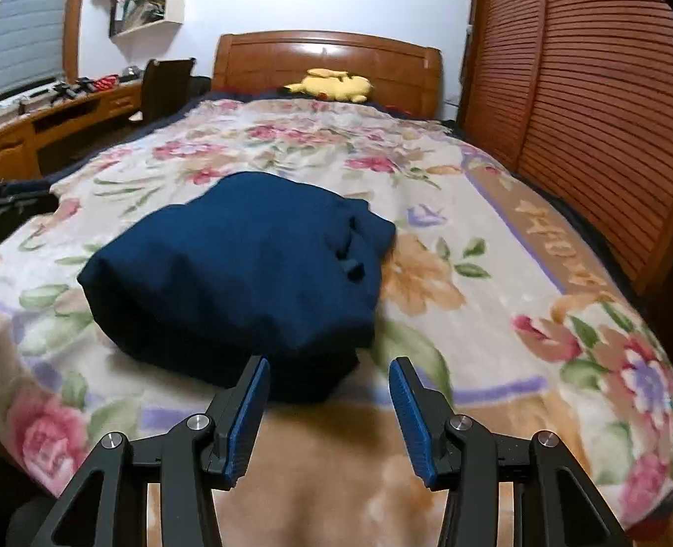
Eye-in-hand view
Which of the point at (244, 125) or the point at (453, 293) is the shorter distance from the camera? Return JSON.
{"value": "point at (453, 293)"}
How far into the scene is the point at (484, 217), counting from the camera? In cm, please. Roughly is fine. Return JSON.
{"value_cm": 53}
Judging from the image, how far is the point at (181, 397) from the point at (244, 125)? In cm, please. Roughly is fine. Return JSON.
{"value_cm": 115}
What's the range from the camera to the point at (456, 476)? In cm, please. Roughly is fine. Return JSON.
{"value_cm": 6}
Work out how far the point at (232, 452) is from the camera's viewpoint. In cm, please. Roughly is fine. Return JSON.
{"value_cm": 7}
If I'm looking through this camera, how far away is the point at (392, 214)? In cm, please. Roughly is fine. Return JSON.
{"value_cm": 52}
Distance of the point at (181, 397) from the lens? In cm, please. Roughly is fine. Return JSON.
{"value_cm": 19}
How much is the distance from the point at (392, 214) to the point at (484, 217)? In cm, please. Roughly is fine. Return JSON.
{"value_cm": 18}
